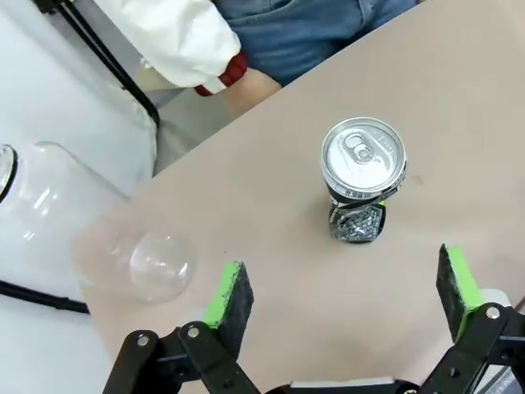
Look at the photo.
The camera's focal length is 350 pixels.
width of the crushed dark can seen at (364, 160): 5 cm
